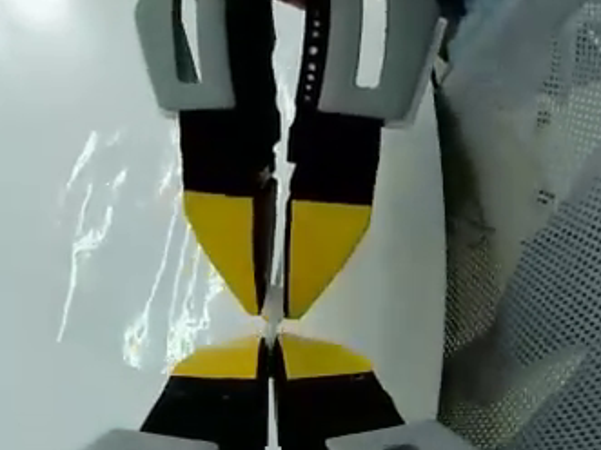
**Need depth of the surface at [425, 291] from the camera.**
7.7 inches

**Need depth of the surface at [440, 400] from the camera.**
7.0 inches

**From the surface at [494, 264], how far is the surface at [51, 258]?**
10.9 inches

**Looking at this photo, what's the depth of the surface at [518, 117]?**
7.6 inches

